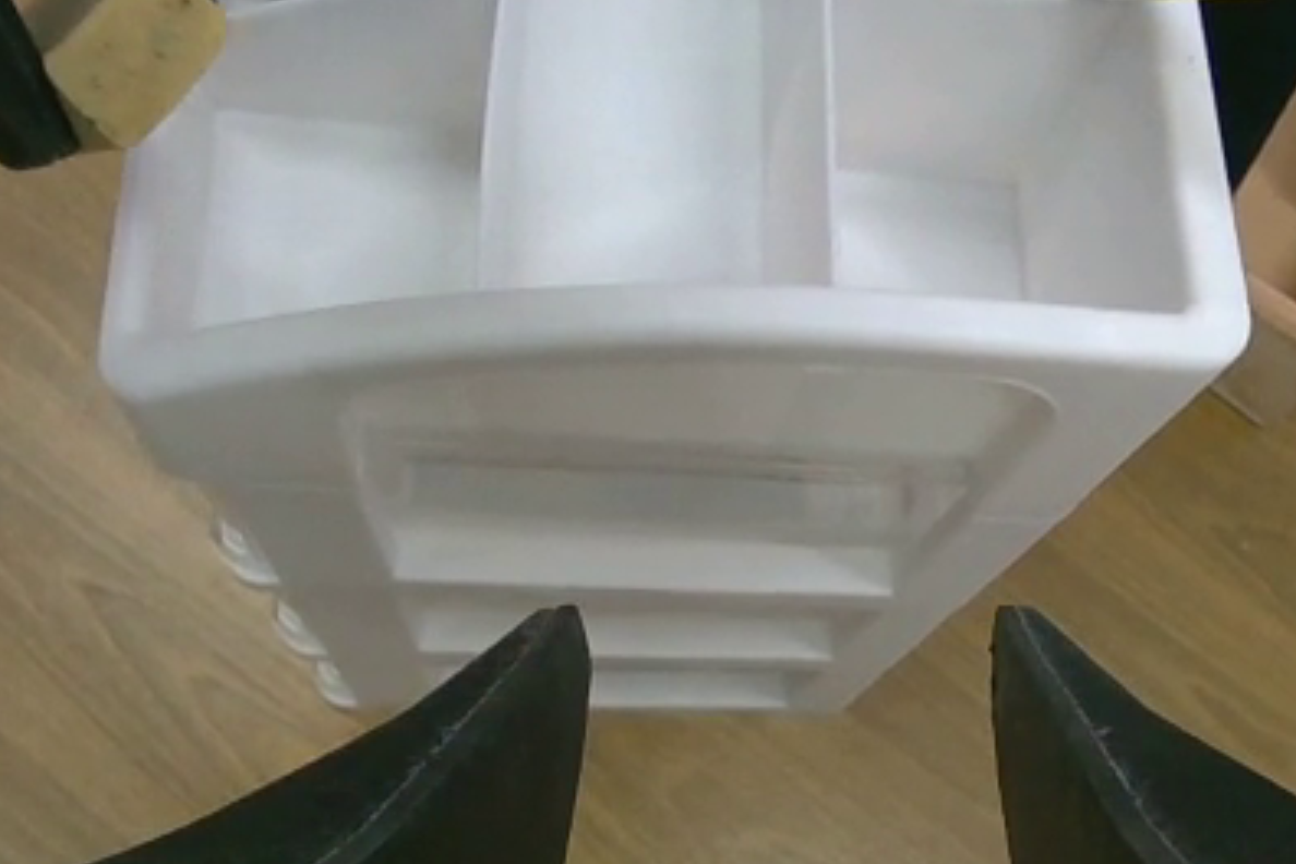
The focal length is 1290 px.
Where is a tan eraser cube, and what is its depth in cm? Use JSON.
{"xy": [126, 37], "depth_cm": 14.6}
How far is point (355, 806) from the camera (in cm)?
9.0
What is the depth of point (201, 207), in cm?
21.9
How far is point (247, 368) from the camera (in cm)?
18.0
